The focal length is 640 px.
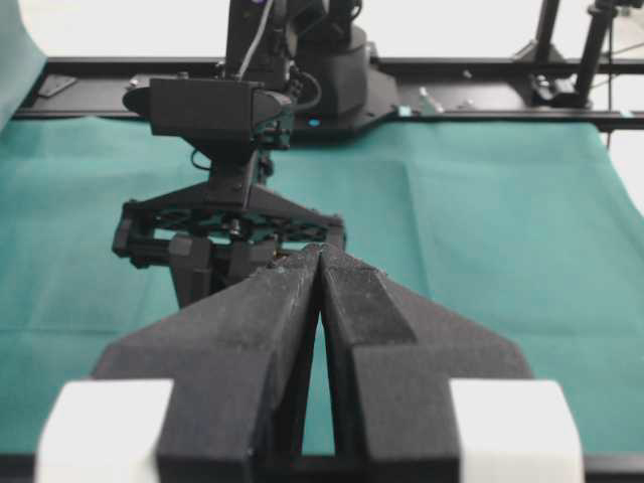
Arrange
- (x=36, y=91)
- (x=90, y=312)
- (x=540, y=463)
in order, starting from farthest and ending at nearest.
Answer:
1. (x=36, y=91)
2. (x=90, y=312)
3. (x=540, y=463)

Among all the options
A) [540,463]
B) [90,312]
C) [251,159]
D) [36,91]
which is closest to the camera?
[540,463]

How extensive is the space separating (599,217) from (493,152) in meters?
0.130

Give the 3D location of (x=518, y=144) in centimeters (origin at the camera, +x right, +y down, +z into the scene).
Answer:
(21.8, -9.7, 66.9)

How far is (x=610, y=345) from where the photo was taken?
465mm

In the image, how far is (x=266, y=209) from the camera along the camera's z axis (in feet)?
1.125

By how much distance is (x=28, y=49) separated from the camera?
746mm

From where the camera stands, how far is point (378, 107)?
2.273 feet

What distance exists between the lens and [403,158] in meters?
0.646

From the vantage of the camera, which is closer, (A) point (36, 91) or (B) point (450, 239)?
(B) point (450, 239)

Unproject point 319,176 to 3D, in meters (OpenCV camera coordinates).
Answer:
(0.009, -0.059, 0.622)

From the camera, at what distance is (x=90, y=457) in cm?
4.9

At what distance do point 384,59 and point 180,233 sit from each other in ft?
1.748

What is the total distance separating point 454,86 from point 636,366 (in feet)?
1.401

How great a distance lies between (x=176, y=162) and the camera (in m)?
0.642

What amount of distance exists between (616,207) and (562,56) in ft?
0.965

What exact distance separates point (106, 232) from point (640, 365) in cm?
43.7

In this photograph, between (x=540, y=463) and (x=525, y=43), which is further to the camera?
(x=525, y=43)

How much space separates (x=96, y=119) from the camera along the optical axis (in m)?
0.698

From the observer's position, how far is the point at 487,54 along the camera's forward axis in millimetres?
849

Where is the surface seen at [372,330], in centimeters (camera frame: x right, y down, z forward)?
(0.7, 1.0, 6.8)

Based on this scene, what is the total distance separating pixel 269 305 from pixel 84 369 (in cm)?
40.7

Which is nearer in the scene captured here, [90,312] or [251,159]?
[251,159]
